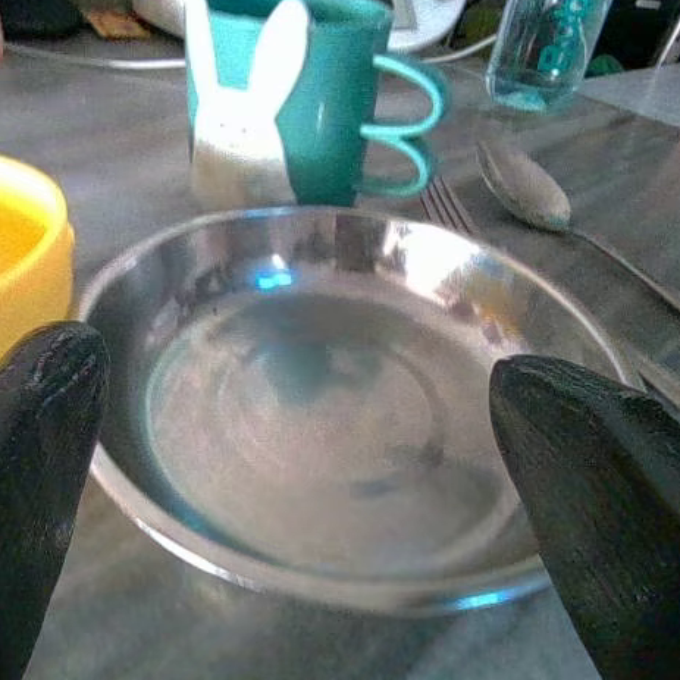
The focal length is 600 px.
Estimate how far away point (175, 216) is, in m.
0.28
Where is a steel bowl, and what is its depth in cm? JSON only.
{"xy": [295, 438], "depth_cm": 18.0}
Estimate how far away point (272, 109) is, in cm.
22.1
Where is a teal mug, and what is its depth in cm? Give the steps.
Pixel: (287, 62)
Edges: (189, 98), (446, 89)
Span in pixels = √((446 − 189)² + (98 − 89)²) = 257 px
True span ≈ 9.8 cm
Depth = focal length × true span ÷ span in pixels = 600 × 9.8 ÷ 257 = 22.9 cm
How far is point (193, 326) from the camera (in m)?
0.21
